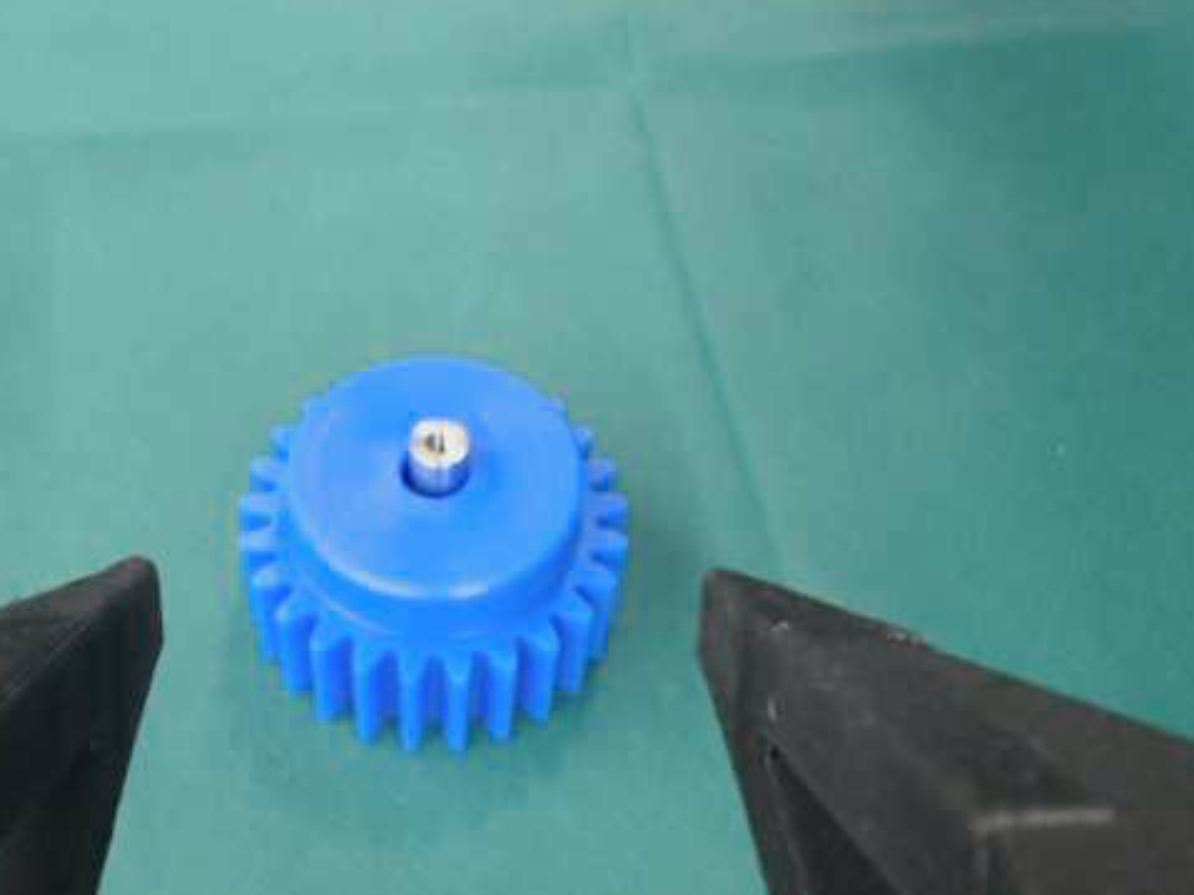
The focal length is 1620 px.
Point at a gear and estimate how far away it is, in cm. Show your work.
Position in the image: (434, 524)
Opposite edges: (240, 553), (626, 553)
Span in pixels = 626 − 240 = 386 px
Physical span ≈ 7.8 cm
Depth = focal length × physical span ÷ span in pixels = 1620 × 7.8 ÷ 386 = 32.7 cm
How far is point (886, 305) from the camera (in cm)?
40.2
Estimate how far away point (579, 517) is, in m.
0.317
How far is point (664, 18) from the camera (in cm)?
46.2
